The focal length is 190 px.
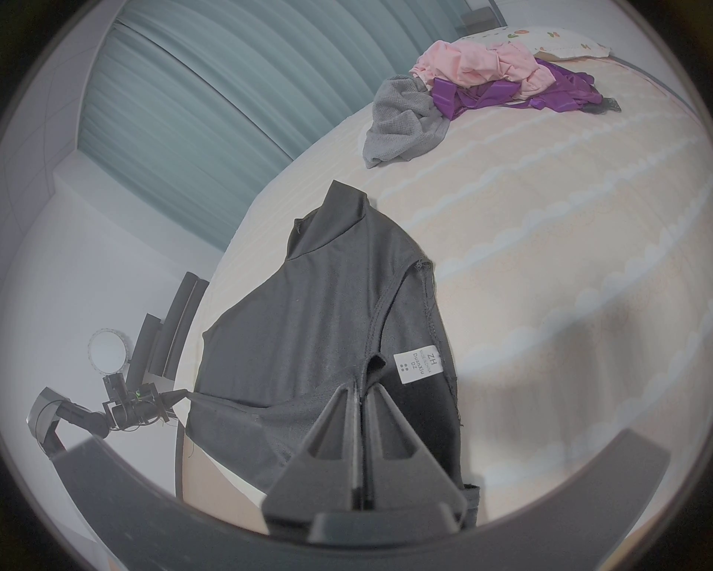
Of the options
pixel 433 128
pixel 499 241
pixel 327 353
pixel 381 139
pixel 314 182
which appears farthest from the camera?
pixel 314 182

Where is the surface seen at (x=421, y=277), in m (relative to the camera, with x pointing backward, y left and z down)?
(-0.162, -0.057, -0.007)

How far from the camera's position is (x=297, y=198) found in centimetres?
52.1

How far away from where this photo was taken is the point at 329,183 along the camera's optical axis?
422 millimetres

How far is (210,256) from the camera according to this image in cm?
216.3

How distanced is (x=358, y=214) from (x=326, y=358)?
0.184 metres

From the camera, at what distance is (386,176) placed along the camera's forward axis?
0.283 meters

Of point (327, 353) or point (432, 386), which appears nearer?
point (432, 386)

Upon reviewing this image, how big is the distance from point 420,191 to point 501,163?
104 mm

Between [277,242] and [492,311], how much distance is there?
1.449ft

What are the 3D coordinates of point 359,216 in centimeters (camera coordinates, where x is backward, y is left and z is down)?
(-25.1, -0.5, -9.3)

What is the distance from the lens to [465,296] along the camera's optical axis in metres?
0.137

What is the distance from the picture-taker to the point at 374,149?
29.0cm

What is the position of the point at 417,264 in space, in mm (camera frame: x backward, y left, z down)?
(-164, -54, -19)

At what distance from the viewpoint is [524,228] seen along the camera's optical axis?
4.92 inches

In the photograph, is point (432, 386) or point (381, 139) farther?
point (381, 139)

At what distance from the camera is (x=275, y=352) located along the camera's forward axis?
0.234m

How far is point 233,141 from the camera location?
1.149m

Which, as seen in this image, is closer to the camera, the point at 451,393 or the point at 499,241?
the point at 451,393

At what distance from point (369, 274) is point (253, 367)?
0.213 meters

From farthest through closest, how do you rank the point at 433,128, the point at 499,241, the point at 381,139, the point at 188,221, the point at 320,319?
the point at 188,221 → the point at 381,139 → the point at 433,128 → the point at 320,319 → the point at 499,241

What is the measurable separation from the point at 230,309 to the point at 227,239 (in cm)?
224.2

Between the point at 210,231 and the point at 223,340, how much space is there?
2.337m
